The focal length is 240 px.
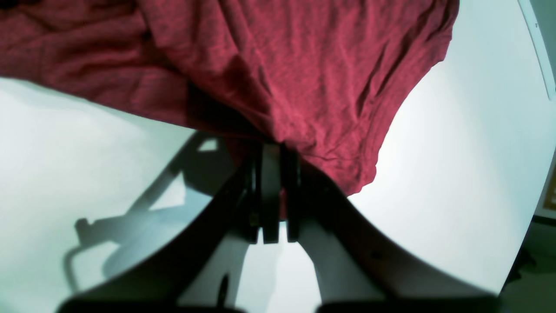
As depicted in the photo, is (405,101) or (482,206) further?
(482,206)

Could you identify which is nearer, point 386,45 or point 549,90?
point 386,45

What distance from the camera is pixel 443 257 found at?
335 mm

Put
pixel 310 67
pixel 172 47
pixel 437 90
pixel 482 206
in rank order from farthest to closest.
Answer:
pixel 482 206, pixel 437 90, pixel 310 67, pixel 172 47

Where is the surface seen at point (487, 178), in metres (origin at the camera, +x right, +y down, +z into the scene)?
(0.325, 0.034, 0.366)

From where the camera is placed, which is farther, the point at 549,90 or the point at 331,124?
the point at 549,90

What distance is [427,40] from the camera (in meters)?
0.245

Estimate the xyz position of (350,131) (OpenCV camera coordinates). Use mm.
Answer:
(61, -22, 201)

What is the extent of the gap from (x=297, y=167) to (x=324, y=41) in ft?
0.449

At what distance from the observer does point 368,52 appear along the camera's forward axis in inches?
8.22

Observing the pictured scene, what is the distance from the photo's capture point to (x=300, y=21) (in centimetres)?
17.5

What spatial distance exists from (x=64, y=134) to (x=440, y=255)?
16.63 inches

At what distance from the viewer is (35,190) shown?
0.386ft

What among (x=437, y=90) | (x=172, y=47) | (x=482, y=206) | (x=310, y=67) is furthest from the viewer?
(x=482, y=206)

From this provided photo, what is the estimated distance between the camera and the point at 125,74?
0.111 meters

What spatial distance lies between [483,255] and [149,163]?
52.6 cm

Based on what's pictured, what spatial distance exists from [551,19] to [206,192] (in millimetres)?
611

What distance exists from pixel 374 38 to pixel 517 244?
22.21 inches

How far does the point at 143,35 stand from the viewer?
4.43 inches

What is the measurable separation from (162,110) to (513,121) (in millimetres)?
518

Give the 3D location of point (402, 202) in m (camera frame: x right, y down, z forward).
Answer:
(0.141, 0.052, 0.270)

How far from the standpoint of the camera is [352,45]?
0.652 ft

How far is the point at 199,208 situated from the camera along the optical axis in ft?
0.519
